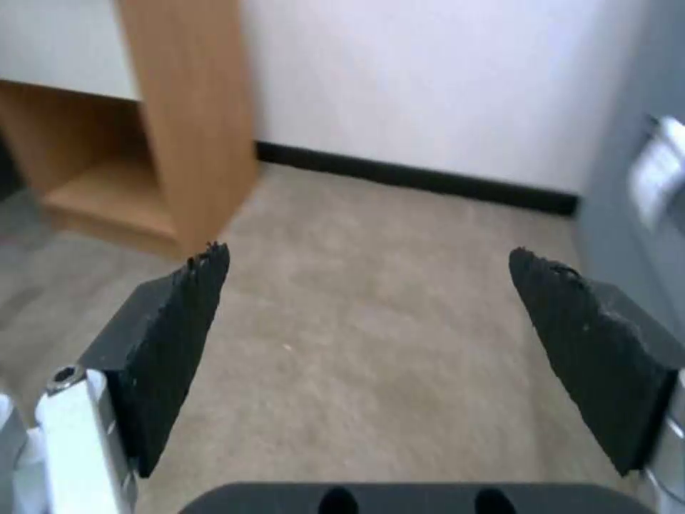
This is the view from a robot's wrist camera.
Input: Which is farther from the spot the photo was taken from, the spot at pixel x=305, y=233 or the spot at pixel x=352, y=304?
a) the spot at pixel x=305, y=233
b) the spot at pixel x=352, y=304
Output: a) the spot at pixel x=305, y=233
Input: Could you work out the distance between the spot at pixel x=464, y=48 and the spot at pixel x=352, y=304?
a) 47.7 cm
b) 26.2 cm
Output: a) 47.7 cm
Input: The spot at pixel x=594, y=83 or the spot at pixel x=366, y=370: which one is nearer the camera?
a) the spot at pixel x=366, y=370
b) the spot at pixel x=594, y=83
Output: a) the spot at pixel x=366, y=370
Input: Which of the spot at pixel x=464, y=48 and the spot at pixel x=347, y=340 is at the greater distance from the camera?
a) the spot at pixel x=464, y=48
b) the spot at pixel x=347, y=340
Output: a) the spot at pixel x=464, y=48
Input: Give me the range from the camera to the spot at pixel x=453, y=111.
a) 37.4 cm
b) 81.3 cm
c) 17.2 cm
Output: b) 81.3 cm
